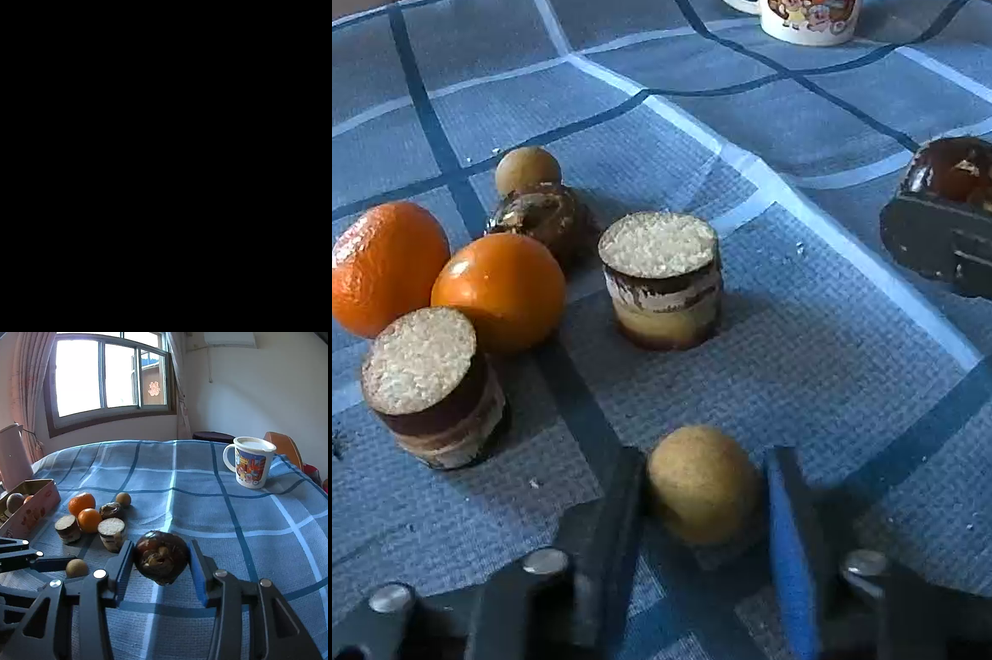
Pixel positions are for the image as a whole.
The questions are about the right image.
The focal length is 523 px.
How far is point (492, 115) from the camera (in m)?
0.251
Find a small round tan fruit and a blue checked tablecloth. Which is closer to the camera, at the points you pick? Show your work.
Small round tan fruit: pixel (703, 496), depth: about 10.3 cm
Blue checked tablecloth: pixel (780, 100), depth: about 26.4 cm
Comparison: 10.3 < 26.4
Answer: small round tan fruit
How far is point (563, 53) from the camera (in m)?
0.308
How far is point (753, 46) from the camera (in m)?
0.323
